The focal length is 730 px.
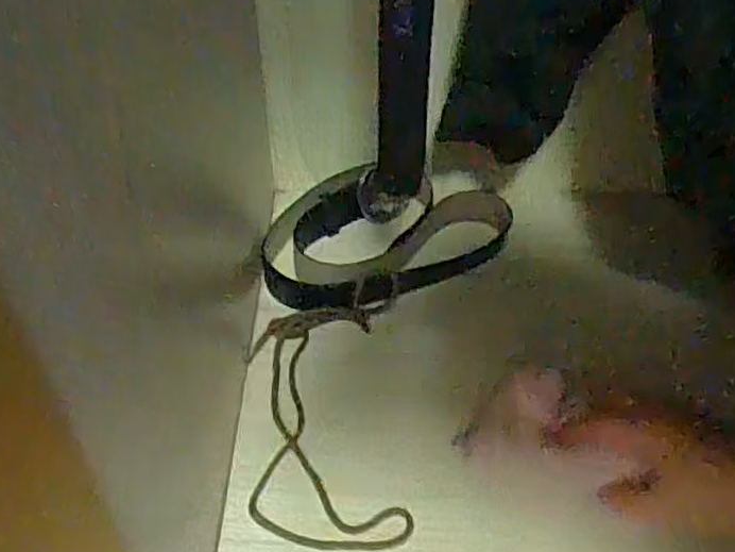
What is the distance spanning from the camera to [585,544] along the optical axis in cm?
49.6

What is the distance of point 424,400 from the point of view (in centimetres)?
62.2

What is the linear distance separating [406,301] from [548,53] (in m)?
0.255

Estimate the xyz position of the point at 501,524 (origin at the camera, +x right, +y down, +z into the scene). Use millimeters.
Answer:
(93, 172, 516)

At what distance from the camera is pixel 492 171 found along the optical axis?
2.575 feet

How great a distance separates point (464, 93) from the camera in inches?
27.05

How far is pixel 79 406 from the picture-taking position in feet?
2.849

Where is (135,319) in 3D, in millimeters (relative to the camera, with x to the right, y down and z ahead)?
(-272, 51, 843)

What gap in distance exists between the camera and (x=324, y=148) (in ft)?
2.491

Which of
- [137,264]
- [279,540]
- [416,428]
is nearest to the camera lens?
[279,540]

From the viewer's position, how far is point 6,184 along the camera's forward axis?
0.720m

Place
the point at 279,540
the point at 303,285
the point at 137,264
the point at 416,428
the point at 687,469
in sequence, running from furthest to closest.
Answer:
the point at 137,264, the point at 303,285, the point at 416,428, the point at 279,540, the point at 687,469

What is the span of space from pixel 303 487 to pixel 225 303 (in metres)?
0.341

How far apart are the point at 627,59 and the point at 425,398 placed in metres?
0.358

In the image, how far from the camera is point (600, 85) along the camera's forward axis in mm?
697

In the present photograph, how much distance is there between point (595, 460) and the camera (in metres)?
0.508

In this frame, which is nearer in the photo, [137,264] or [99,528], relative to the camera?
[137,264]

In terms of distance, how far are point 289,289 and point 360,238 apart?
0.442ft

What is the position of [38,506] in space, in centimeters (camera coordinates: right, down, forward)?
(-39.6, 27.8, 86.3)

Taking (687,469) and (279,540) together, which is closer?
(687,469)

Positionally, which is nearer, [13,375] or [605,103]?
[605,103]

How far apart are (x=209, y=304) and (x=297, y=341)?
0.229 m

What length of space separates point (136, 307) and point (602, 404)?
53.5 cm
